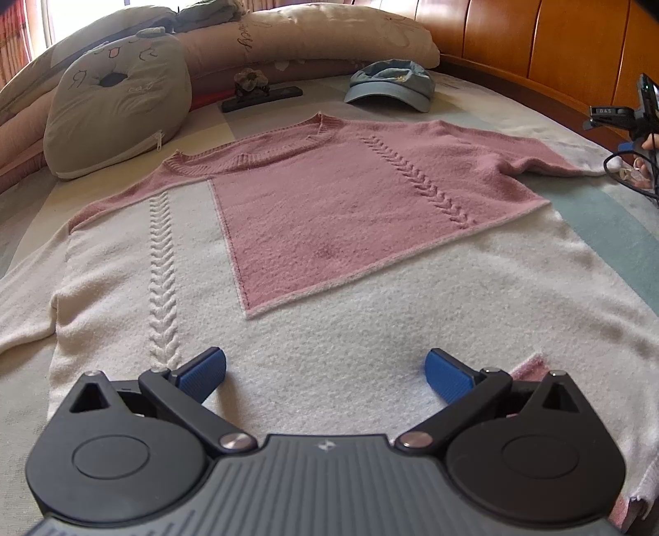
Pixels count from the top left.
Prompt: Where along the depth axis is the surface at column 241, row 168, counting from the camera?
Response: Approximately 306 mm

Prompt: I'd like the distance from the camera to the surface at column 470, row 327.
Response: Approximately 158 mm

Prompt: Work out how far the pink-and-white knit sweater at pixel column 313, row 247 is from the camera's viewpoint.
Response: Approximately 209 mm

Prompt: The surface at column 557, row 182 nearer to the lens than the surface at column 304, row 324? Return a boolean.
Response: False

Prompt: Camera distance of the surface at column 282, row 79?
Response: Approximately 643 mm

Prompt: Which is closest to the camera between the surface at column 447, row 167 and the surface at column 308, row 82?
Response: The surface at column 447, row 167

